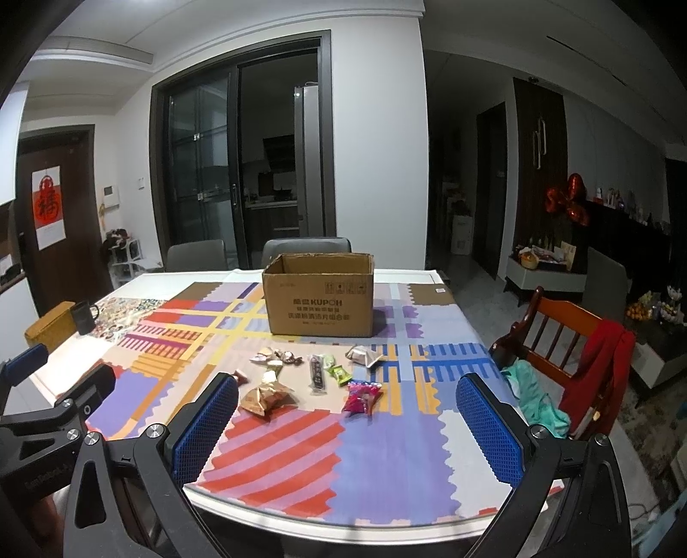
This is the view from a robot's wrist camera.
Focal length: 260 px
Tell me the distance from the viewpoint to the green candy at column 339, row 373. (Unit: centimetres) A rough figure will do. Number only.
46

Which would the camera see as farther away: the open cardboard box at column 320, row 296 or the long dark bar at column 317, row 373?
open cardboard box

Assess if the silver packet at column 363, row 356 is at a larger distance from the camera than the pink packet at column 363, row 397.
Yes

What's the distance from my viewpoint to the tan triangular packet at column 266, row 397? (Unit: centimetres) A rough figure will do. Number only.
38

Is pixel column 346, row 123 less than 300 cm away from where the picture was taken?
Yes

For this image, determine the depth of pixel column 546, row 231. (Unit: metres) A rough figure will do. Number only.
2.11

